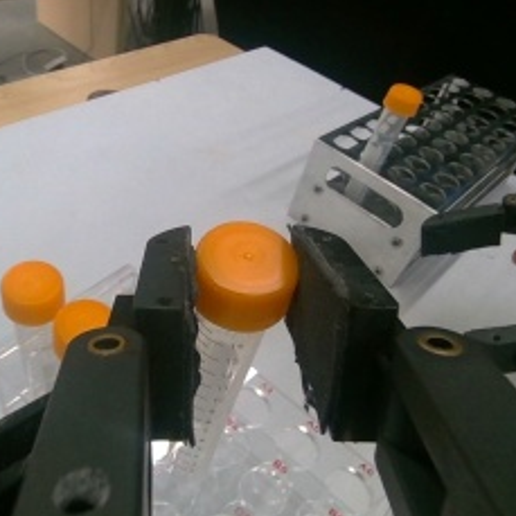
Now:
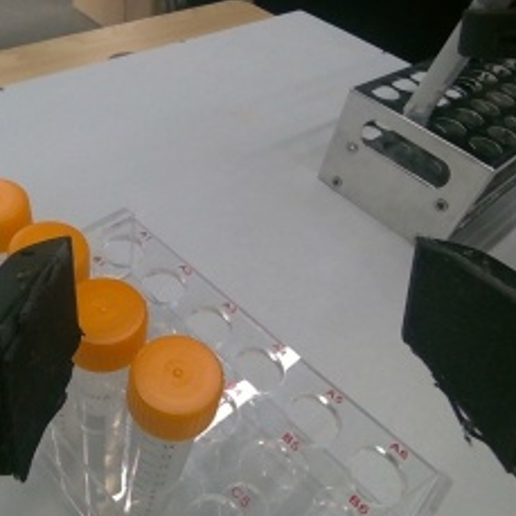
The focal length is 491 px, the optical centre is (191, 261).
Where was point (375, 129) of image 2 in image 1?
[337, 172]
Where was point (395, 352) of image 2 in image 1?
hidden
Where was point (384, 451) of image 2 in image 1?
[354, 471]
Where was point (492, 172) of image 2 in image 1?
[437, 215]
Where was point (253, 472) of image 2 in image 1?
[250, 493]
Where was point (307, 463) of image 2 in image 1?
[293, 483]
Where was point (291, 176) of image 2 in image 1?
[264, 213]
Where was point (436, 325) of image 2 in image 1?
on the gripper
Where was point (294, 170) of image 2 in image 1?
[266, 207]
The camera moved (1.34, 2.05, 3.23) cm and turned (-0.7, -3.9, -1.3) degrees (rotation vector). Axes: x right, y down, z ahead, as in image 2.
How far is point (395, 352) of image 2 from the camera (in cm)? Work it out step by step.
In image 1: hidden, so can't triangulate
Depth ≈ 26.7 cm
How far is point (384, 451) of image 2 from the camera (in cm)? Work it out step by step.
In image 1: (354, 471)
Lens distortion: small
Without the rotation = (354, 471) rotated by (0.7, 3.9, 1.3) degrees = (386, 473)
Parallax in y = 473 - 451 = 22 px
Pixels from centre = 473 - 261 = 212 px
Depth = (focal length · move down - pixels from centre · move ahead) / parallax = (491 · 2.05 - 212 · 3.23) / 22 = (1006.55 - 684.76) / 22 = 321.79 / 22 = 14.6 cm
